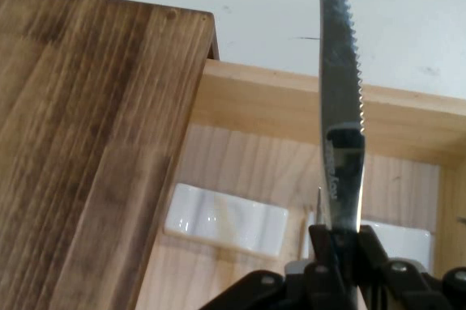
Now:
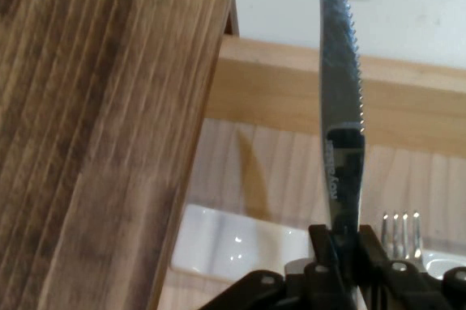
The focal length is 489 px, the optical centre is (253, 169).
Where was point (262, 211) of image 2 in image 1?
[234, 191]
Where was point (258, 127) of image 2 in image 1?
[232, 130]
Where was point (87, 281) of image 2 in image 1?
[110, 215]
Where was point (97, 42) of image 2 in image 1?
[119, 60]
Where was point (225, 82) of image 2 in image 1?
[208, 93]
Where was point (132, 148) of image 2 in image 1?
[141, 131]
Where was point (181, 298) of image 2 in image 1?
[171, 254]
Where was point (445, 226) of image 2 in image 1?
[369, 204]
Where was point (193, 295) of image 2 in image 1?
[180, 253]
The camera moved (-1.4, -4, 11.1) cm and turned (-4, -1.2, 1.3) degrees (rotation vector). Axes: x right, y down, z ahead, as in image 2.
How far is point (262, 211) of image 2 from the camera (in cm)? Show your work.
Match in image 1: (234, 191)
Lens distortion: small
With the camera's turn undone = (234, 191) rotated by (4, 1.2, -1.3) degrees = (244, 157)
Disparity in y = 157 - 211 = -54 px
Pixels from centre = 157 - 169 = -12 px
Depth = (focal length * move down - pixels from centre * move ahead) / disparity = (489 * (-4) - (-12) * 11.1) / (-54) = (-1956 - (-133.2)) / (-54) = -1822.8 / (-54) = 33.8 cm
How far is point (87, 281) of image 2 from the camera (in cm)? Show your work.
Match in image 1: (110, 215)
Lens distortion: small
With the camera's turn undone = (110, 215) rotated by (4, 1.2, -1.3) degrees = (122, 184)
Disparity in y = 184 - 281 = -97 px
Pixels from centre = 184 - 169 = 15 px
Depth = (focal length * move down - pixels from centre * move ahead) / disparity = (489 * (-4) - 15 * 11.1) / (-97) = (-1956 - 166.5) / (-97) = -2122.5 / (-97) = 21.9 cm
